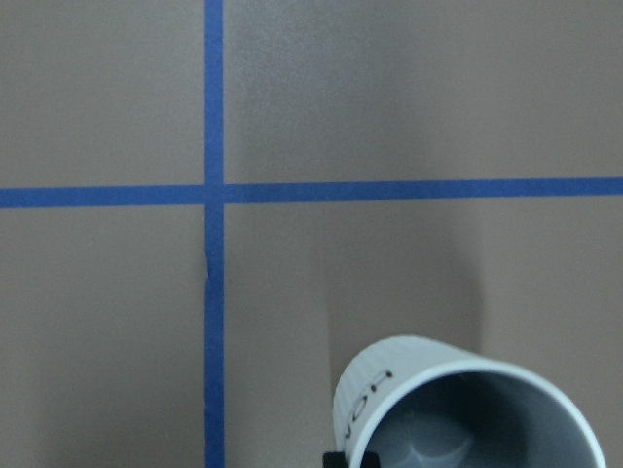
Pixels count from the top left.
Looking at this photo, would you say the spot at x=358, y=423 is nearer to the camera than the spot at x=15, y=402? Yes
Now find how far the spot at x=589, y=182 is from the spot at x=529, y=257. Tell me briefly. Measured point to point, the spot at x=529, y=257 and the spot at x=589, y=182 are 5.2 cm apart.
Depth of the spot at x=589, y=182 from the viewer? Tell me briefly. Measured from the camera, the spot at x=589, y=182 is 24.0 cm away.
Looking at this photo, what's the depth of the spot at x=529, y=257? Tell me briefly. The spot at x=529, y=257 sits 23.7 cm from the camera.
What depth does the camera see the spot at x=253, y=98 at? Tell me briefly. The estimated depth of the spot at x=253, y=98 from the camera is 23.7 cm.
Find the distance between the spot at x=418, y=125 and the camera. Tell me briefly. The spot at x=418, y=125 has a depth from the camera of 23.9 cm.
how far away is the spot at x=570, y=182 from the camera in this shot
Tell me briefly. From the lens, the spot at x=570, y=182 is about 24.0 cm away.
